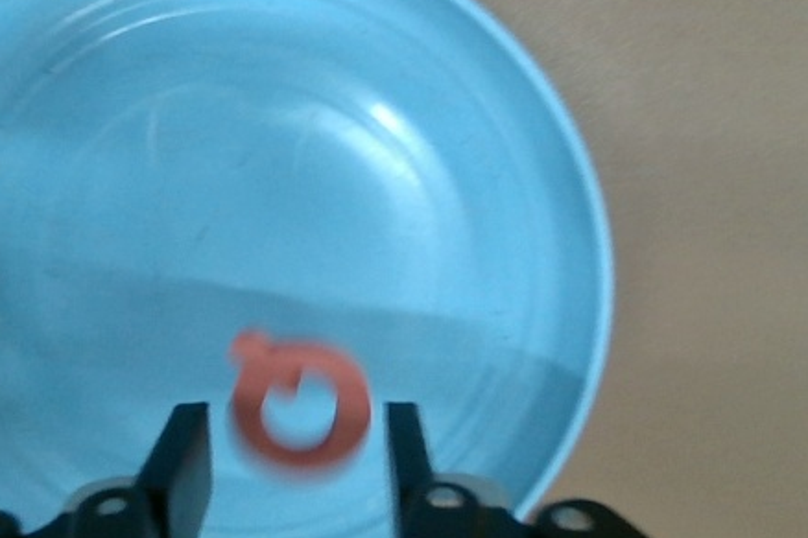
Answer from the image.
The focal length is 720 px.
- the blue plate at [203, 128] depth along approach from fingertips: 0.04 m.
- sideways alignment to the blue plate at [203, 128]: 0.03 m left.
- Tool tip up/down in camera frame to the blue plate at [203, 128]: Up.
